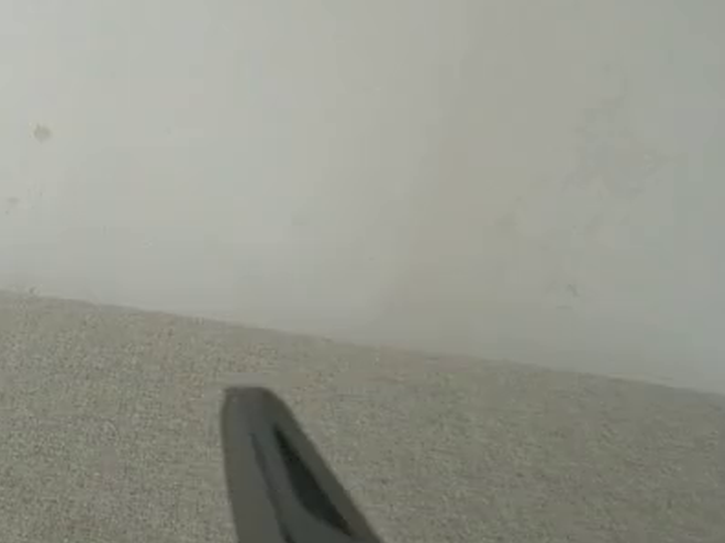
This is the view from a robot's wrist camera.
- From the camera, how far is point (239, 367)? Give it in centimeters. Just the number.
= 41.5
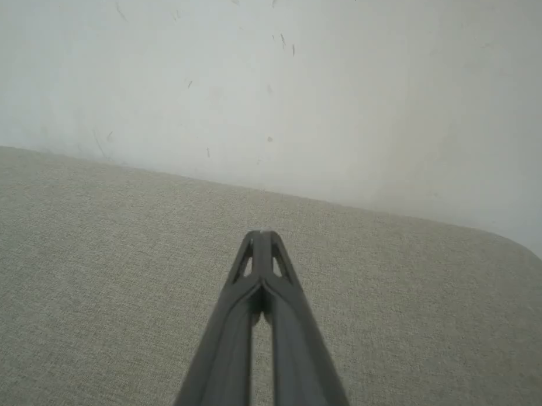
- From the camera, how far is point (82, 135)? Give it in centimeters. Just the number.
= 62.8
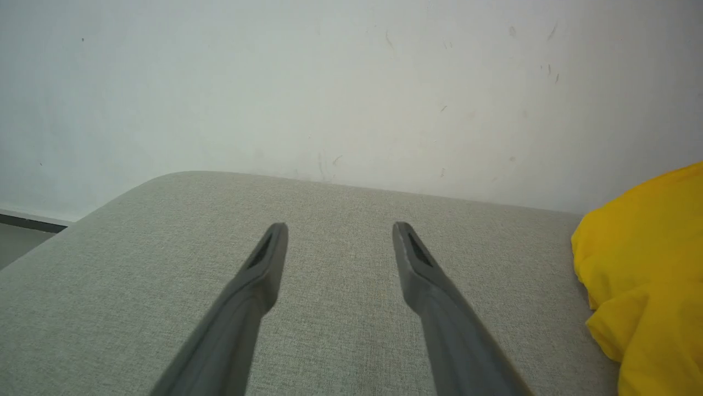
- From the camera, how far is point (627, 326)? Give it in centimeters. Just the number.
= 17.6
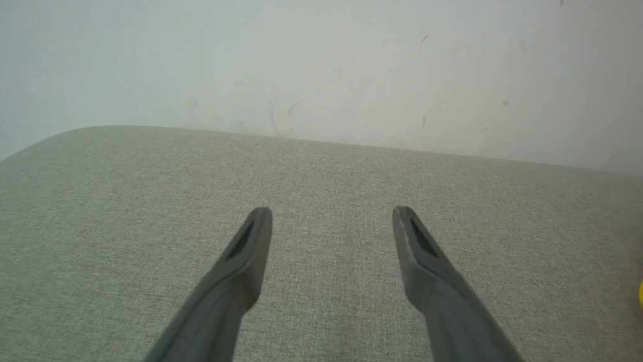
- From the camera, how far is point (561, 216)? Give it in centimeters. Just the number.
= 28.3
